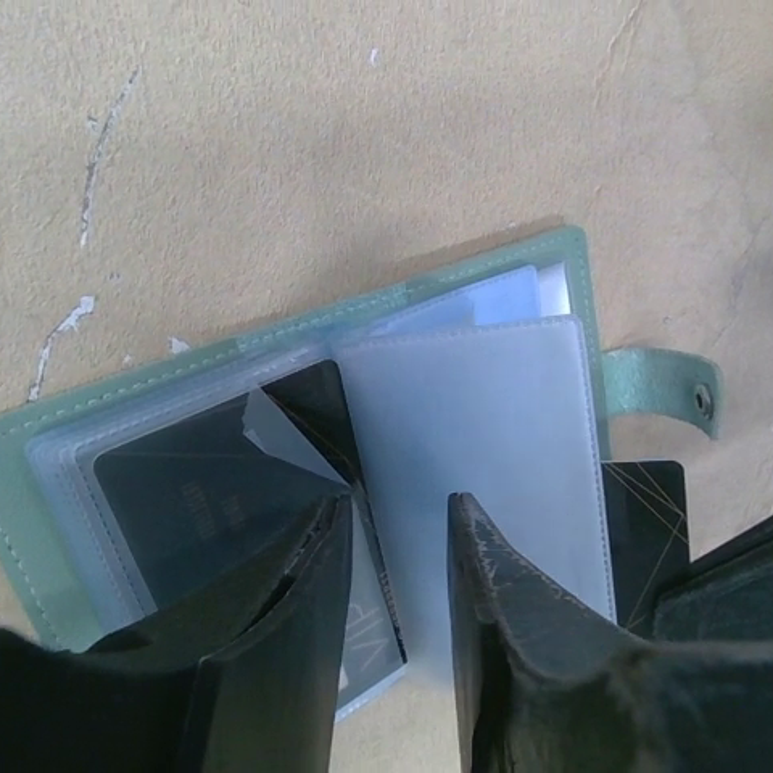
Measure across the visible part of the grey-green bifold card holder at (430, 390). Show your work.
Real size ≈ 20.3 cm
Opposite edges: (27, 612), (717, 384)
Size in the image = √((717 − 27)² + (612 − 384)²) = 727 px
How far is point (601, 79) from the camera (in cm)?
19.4
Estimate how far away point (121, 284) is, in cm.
14.2
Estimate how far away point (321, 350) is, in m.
0.158
